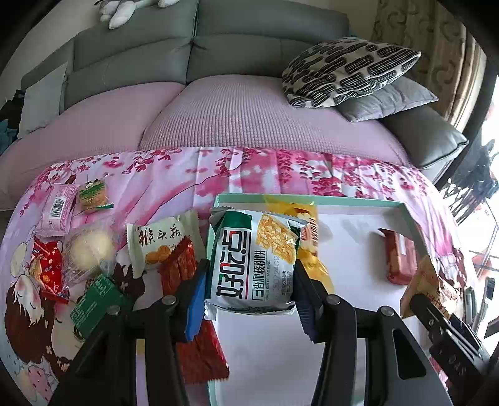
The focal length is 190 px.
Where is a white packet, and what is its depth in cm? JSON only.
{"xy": [159, 244], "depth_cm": 17.8}
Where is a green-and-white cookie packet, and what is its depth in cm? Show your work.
Location: (254, 265)
Endpoints: (210, 262), (293, 272)
Size in the image = √((293 - 210)² + (272 - 262)²) = 84 px
Real size ≈ 4.6 cm
Depth = focal length · real size / size in the image = 190 · 4.6 / 84 = 10.4 cm
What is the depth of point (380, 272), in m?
0.191
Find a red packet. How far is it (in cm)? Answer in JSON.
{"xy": [201, 356], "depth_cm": 10.4}
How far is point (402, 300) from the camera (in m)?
0.167
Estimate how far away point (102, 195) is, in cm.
20.3
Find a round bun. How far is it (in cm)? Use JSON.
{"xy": [89, 250], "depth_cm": 14.4}
